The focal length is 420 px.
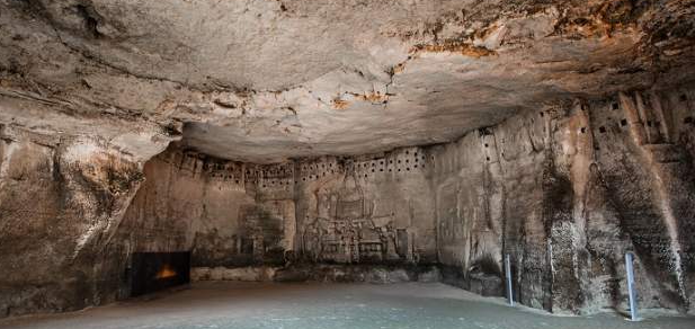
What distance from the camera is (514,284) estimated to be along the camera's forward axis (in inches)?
285

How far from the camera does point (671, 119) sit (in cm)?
610

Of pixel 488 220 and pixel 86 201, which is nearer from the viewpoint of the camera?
pixel 86 201

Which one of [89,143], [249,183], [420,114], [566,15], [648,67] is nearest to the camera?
[566,15]

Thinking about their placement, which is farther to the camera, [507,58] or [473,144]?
[473,144]

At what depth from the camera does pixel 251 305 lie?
6963mm

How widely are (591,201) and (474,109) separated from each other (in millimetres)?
2348

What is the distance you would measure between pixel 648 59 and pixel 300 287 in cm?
761

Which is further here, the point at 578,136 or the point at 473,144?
the point at 473,144

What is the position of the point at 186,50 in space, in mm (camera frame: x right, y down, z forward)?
(-2054, -1456, 5214)

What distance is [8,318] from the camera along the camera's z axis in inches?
226

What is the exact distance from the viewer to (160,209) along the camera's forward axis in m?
9.39

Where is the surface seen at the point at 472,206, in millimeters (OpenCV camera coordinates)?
(2522, 853, 8689)

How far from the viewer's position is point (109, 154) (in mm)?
7042

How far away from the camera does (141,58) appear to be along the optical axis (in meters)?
5.32

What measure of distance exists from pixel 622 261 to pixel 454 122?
3.65 m

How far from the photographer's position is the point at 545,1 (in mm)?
4524

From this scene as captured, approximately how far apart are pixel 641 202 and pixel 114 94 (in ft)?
25.1

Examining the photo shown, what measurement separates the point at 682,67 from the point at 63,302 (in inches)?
371

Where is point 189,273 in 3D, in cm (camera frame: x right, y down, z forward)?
(-415, 285, 1087)

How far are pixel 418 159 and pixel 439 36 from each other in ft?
18.7

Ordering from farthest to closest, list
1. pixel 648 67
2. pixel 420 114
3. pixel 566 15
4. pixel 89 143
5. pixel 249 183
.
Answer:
pixel 249 183 > pixel 420 114 > pixel 89 143 > pixel 648 67 > pixel 566 15

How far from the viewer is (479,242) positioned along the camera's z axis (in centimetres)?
837
